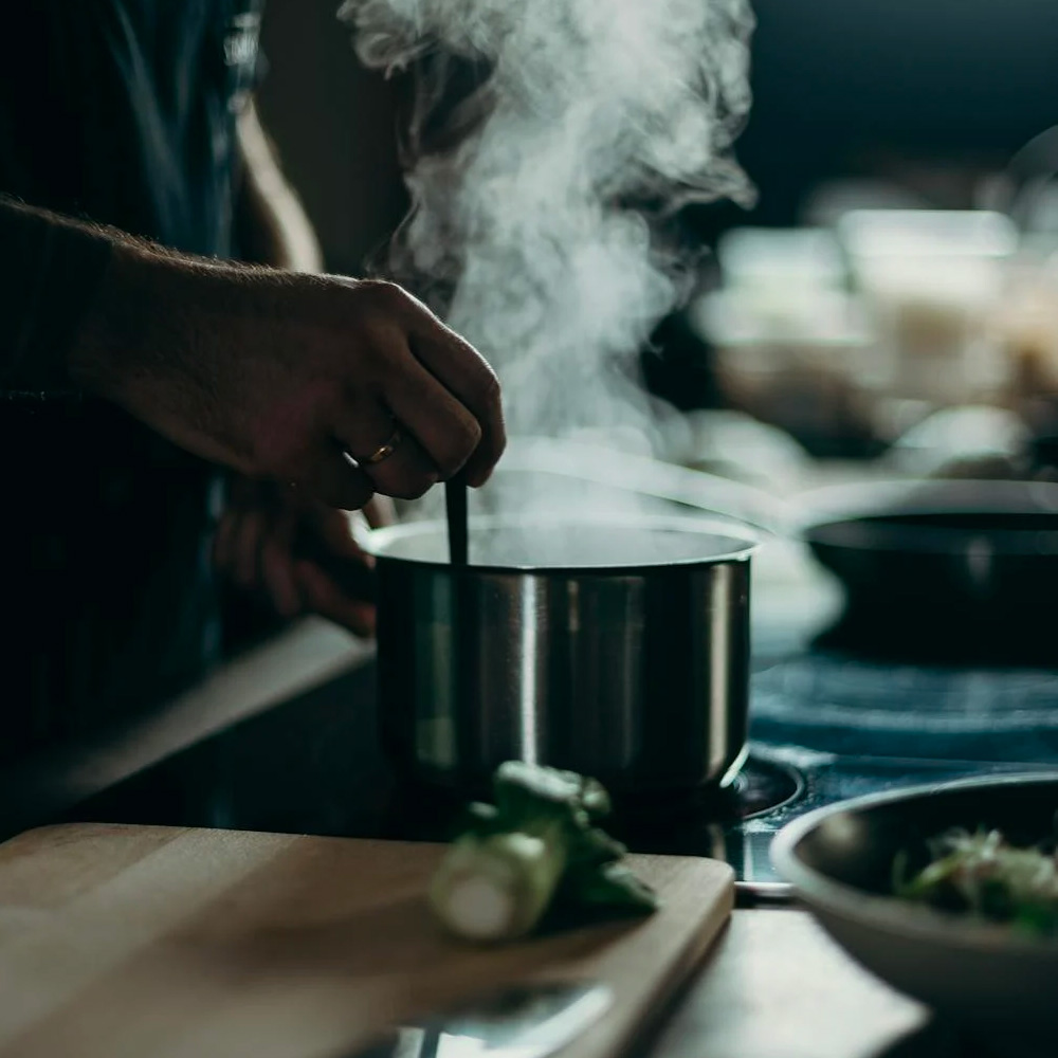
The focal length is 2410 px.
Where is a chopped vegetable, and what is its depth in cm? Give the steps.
Location: (533, 858)
Edges: (430, 898), (603, 833)
Apparent span = √((603 - 430)² + (898 - 833)²) = 185 px
True span ≈ 6.9 cm
Distance = focal length · true span / apparent span = 2410 · 6.9 / 185 = 89.9 cm
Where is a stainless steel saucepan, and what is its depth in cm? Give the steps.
Location: (566, 651)
Edges: (379, 648), (747, 654)
Apparent span = √((747 - 379)² + (654 - 648)²) = 368 px
True span ≈ 15.5 cm
Distance = focal length · true span / apparent span = 2410 · 15.5 / 368 = 101.5 cm
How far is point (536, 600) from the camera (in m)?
1.002
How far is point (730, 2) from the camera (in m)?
1.382
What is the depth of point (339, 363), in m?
1.011
